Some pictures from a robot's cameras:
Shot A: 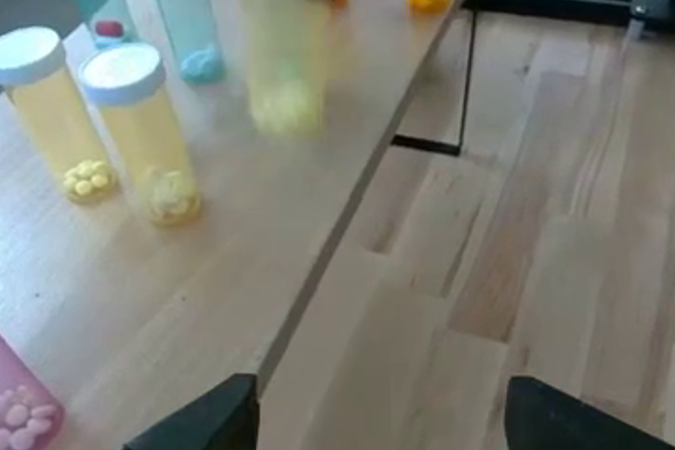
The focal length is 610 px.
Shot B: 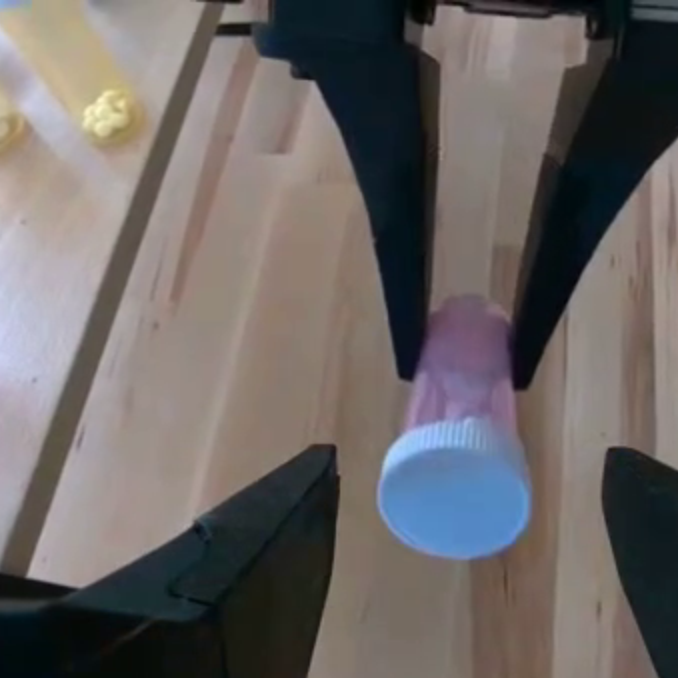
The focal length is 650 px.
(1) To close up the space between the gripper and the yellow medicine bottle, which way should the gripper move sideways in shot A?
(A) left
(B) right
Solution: A
